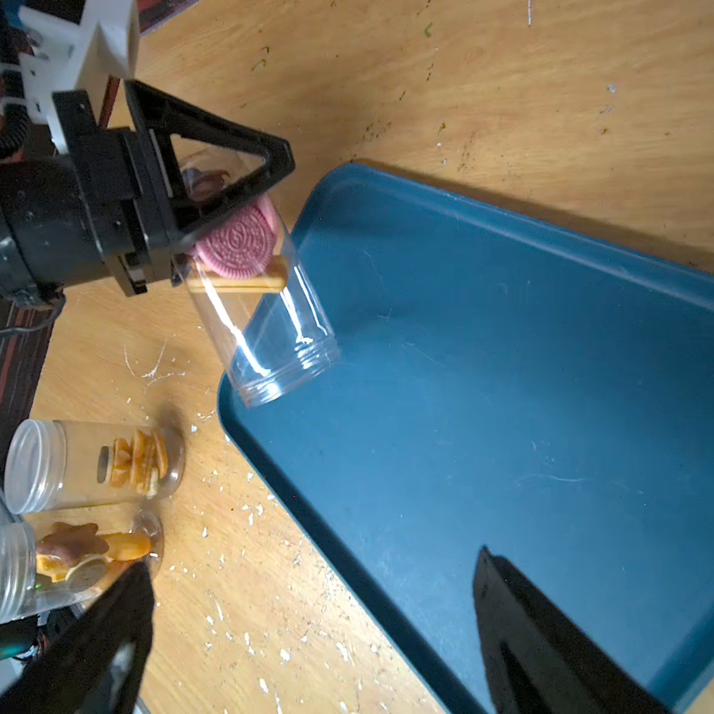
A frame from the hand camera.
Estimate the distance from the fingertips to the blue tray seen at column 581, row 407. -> Approximately 16.5 cm.
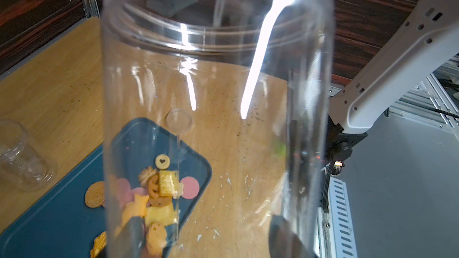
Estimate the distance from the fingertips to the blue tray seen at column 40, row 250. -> Approximately 34.8 cm.
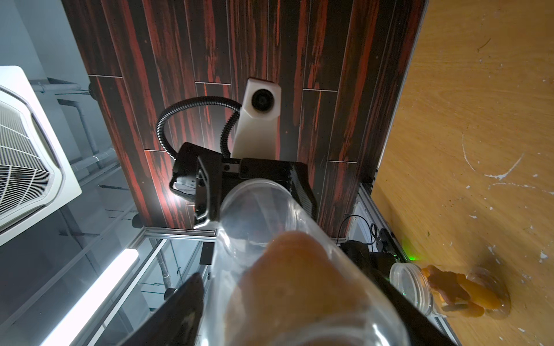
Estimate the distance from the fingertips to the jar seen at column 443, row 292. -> Approximately 30.4 cm.
